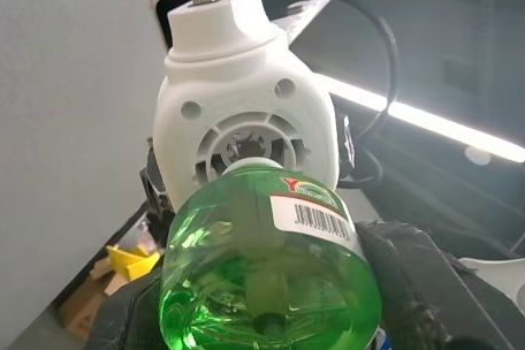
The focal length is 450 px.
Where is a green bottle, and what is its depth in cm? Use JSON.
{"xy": [271, 296], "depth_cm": 8.9}
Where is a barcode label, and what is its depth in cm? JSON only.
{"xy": [294, 215], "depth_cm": 8.8}
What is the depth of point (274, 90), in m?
0.124
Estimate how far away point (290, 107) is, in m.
0.127
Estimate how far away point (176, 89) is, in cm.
12.5
